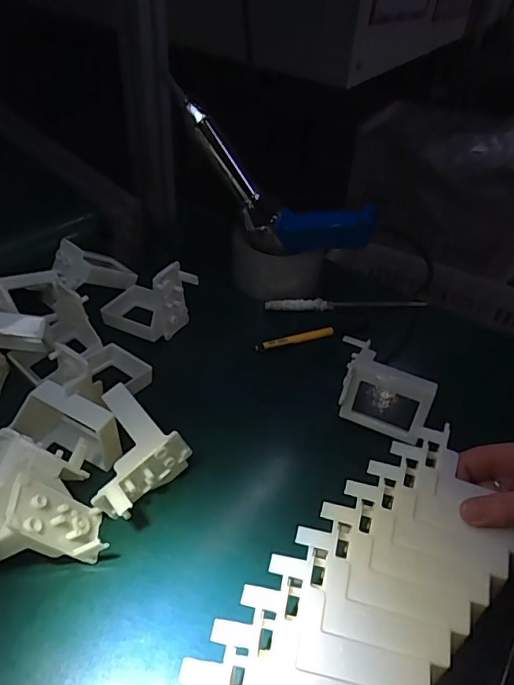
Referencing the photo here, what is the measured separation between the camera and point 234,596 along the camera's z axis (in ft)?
1.164

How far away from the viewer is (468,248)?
133.7cm

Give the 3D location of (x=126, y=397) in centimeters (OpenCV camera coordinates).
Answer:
(-10.4, 4.4, 40.7)

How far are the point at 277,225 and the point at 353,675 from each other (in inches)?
16.96

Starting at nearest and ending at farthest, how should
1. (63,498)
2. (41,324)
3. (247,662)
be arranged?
(247,662) → (63,498) → (41,324)

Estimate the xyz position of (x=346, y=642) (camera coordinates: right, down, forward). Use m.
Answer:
(0.050, 0.167, 0.285)

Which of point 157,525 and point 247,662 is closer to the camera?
point 247,662

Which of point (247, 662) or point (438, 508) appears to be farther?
point (438, 508)

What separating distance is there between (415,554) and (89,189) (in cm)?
53.0

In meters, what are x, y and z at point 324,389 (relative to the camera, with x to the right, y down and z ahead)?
(0.068, 0.047, 0.510)

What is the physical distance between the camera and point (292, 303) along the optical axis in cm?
58.4

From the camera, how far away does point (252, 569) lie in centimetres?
37.0

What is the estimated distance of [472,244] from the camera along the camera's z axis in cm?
132.8

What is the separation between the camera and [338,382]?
49.8cm

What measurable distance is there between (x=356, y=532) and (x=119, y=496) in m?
0.166

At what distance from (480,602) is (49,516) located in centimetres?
28.1

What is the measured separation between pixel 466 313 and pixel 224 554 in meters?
0.721

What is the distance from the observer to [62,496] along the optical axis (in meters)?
0.369

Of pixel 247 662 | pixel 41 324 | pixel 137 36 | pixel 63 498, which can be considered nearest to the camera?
pixel 247 662

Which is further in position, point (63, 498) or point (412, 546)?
point (63, 498)

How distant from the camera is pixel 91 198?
61.3 cm

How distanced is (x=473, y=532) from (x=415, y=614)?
0.228ft

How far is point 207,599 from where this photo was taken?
0.352m
